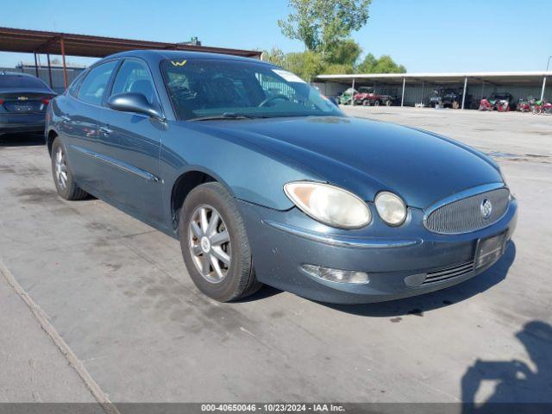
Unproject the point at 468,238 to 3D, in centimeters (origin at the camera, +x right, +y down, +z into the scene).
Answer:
(102, 17, 244)

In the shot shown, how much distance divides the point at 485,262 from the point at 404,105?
51.4 metres

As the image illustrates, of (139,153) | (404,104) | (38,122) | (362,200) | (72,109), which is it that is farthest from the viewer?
(404,104)

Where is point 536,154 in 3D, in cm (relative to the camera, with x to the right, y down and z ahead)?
(560, -112, 990)

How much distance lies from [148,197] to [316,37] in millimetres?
59542

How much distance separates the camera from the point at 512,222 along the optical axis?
9.37 ft

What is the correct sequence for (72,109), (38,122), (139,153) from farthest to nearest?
(38,122)
(72,109)
(139,153)

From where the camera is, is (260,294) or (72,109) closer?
(260,294)

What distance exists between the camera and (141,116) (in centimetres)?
336

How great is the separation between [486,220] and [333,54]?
59814 millimetres

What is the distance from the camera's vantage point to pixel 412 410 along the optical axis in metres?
1.96

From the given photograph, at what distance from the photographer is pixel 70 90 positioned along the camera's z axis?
16.2 ft

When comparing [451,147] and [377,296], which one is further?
[451,147]

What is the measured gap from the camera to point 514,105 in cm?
4200

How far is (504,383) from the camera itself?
215 cm

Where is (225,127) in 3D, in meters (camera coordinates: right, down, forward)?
(-0.32, -0.51, 2.91)

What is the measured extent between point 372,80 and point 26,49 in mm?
36554

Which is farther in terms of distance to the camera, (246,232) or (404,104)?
(404,104)

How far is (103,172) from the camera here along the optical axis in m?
3.98

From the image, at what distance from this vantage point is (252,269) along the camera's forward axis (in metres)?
2.59

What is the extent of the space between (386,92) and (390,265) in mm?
55346

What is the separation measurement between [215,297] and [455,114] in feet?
105

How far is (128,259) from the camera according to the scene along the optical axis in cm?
350
